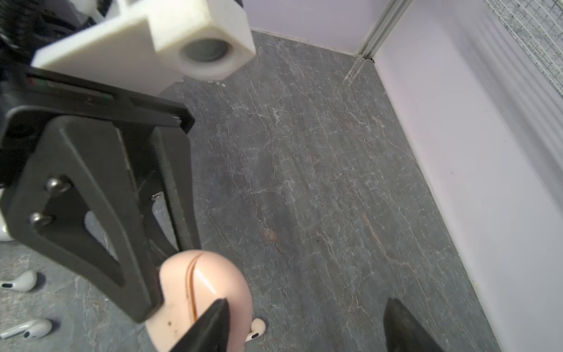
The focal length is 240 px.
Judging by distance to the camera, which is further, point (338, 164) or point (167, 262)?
point (338, 164)

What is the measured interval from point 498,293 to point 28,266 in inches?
25.27

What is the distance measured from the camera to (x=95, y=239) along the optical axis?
123 millimetres

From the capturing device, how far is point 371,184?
445 mm

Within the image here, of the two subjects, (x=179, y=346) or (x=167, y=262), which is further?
(x=167, y=262)

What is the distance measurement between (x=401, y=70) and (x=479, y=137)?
0.836 ft

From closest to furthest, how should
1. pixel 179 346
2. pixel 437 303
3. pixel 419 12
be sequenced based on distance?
1. pixel 179 346
2. pixel 437 303
3. pixel 419 12

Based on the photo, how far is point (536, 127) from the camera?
352 mm

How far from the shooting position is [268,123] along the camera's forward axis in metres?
0.428

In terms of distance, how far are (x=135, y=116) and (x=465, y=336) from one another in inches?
19.98

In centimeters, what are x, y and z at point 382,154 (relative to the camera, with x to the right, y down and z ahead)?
(21.3, -4.1, 49.2)

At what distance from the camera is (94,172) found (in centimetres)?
9.9

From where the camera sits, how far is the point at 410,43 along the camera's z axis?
570 millimetres

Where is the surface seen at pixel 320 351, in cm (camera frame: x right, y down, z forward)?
(4.8, 19.8, 29.1)

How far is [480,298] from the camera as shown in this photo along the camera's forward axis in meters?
0.410

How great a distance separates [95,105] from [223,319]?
0.328 feet

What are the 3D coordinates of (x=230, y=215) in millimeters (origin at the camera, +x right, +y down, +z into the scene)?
(-66, 49, 332)

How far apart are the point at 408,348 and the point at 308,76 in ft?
1.708

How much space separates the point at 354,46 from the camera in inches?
26.09

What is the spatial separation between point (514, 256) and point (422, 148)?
0.832 ft

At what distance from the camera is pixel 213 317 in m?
0.086

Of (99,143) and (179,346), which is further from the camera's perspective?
(99,143)

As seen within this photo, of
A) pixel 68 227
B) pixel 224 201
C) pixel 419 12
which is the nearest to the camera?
pixel 68 227
